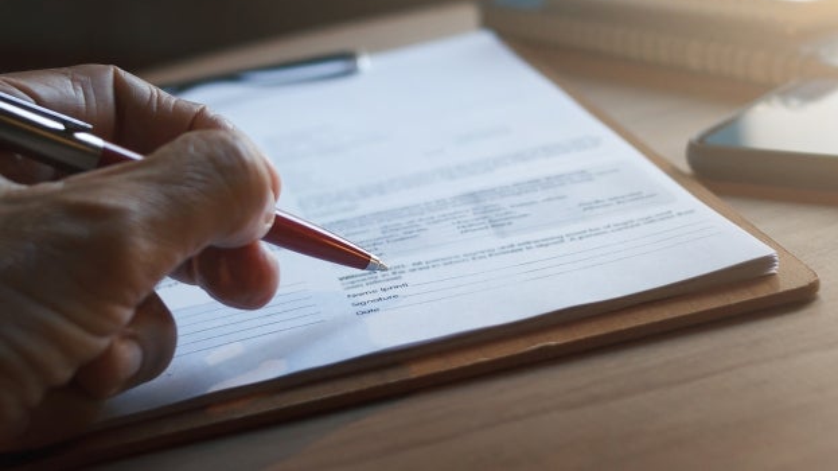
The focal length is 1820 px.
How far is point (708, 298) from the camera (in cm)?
52.3
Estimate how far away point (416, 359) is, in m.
0.507
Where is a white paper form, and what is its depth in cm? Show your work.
Location: (439, 214)
Opposite edges: (164, 284), (659, 171)
Span in pixels = √((659 - 164)² + (284 - 171)²) = 508 px
Real span ≈ 16.6 cm
Depth = focal length · real span / span in pixels = 1820 · 16.6 / 508 = 59.5 cm
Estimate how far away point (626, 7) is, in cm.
82.9
